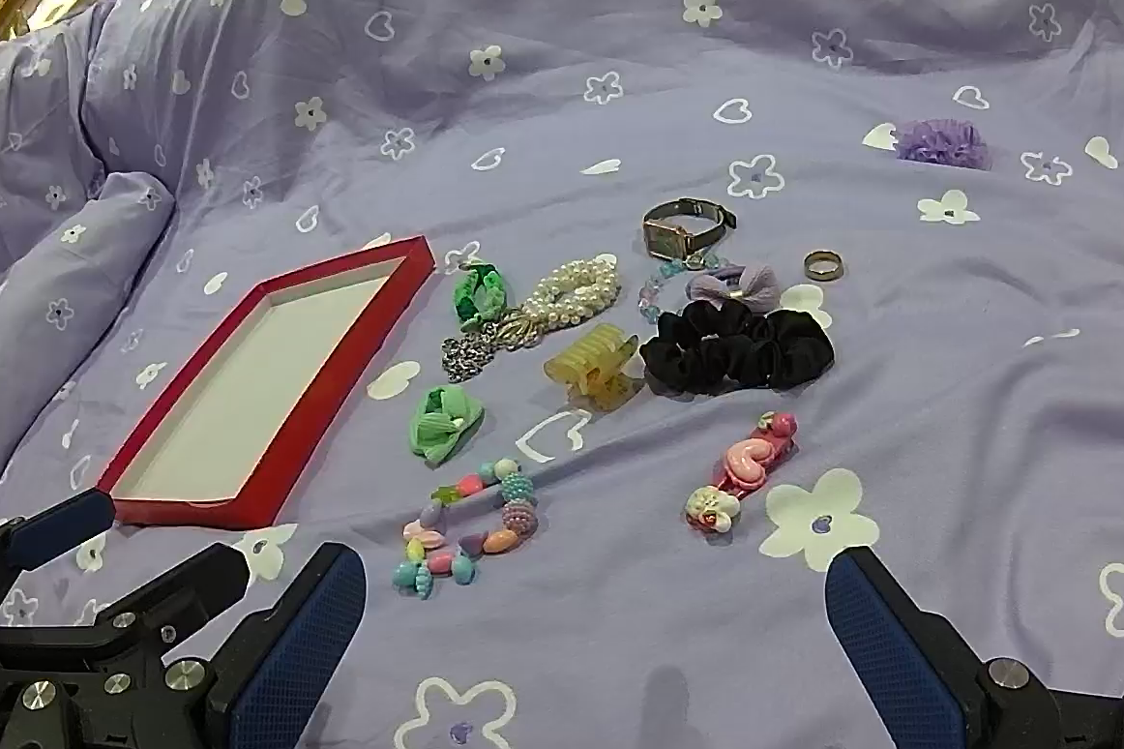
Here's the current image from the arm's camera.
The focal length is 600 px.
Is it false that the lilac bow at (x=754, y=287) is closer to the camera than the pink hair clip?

Yes

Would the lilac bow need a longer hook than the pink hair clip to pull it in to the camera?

Yes

